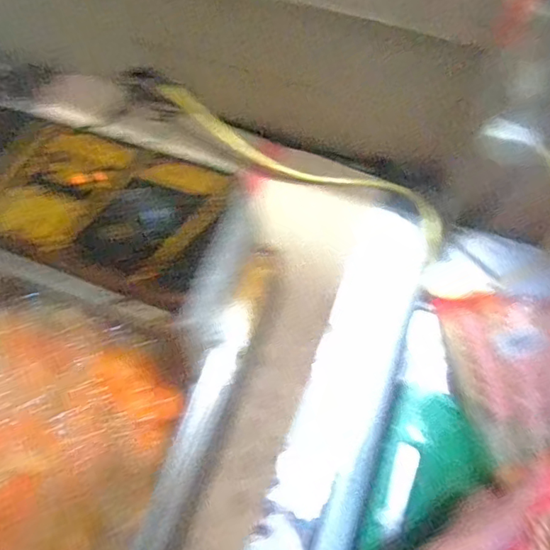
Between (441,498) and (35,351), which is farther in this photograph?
(441,498)

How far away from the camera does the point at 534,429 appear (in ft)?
1.944

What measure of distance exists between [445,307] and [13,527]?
0.536 m

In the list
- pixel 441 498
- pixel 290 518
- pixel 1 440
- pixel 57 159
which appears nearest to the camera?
pixel 57 159

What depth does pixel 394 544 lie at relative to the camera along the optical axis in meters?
0.637

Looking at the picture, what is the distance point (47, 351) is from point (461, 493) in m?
0.488

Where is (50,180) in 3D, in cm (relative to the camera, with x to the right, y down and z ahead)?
(-17.2, -7.3, 39.9)

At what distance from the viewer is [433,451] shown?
0.657 metres

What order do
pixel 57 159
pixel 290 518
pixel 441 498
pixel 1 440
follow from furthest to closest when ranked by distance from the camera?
pixel 441 498
pixel 290 518
pixel 1 440
pixel 57 159

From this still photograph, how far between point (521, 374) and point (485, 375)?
0.140ft

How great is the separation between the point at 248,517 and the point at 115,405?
0.657 ft

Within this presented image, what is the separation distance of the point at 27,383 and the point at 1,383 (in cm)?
2.4

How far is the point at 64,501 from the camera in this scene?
477mm

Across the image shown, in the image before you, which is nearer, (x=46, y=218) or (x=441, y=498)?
(x=46, y=218)

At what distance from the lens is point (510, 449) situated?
60.8 cm

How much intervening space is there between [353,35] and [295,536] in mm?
539

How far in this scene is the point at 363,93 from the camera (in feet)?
1.996

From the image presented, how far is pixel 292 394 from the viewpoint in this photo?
61.1 cm

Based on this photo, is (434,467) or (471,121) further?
(434,467)

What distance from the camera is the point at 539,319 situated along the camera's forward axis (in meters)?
0.642

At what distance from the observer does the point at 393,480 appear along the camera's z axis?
66.1cm

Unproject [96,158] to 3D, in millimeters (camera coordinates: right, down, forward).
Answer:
(-135, -89, 392)

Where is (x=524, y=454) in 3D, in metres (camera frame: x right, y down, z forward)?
(0.276, 0.197, 0.585)
